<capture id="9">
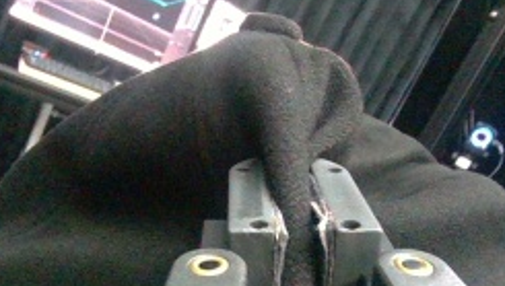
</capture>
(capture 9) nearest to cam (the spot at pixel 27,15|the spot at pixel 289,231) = spot at pixel 289,231
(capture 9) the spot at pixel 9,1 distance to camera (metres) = 1.21
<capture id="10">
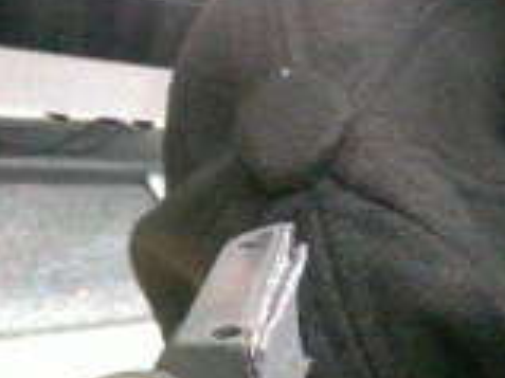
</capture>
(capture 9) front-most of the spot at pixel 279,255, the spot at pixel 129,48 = spot at pixel 279,255
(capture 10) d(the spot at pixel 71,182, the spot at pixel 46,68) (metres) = 0.35
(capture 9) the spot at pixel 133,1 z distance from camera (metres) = 1.45
